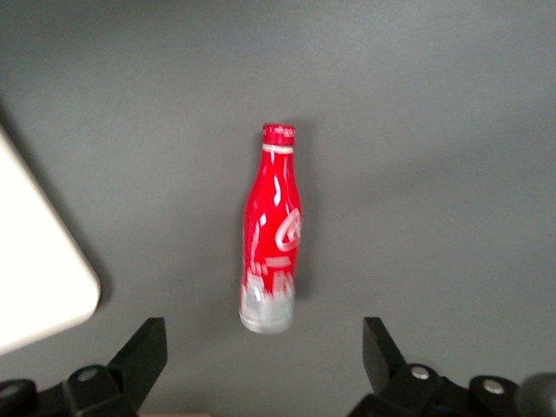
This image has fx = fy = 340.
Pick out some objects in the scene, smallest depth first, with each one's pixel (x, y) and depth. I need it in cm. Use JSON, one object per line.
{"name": "red bottle", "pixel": [273, 208], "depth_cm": 27.8}
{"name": "white rectangular object", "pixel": [48, 287], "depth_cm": 33.1}

